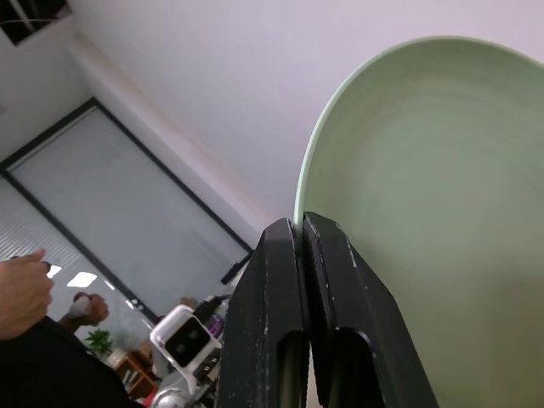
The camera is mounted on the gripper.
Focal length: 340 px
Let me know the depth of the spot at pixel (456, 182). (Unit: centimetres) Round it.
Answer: Roughly 14 cm.
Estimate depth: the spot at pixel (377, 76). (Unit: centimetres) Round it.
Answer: The camera is 12 cm from the spot at pixel (377, 76).
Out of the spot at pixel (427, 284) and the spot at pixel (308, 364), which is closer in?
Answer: The spot at pixel (308, 364), it seems.
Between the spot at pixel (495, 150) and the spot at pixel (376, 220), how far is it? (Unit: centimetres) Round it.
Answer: It's about 7 cm.
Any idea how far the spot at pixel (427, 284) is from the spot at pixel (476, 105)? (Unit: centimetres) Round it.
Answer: About 8 cm, straight-line.
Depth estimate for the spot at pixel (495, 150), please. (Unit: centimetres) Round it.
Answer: I'd say 14 cm.
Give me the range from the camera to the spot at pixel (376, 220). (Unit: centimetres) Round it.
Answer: About 12 cm from the camera.
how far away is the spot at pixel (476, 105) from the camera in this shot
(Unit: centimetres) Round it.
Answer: That's 14 cm.
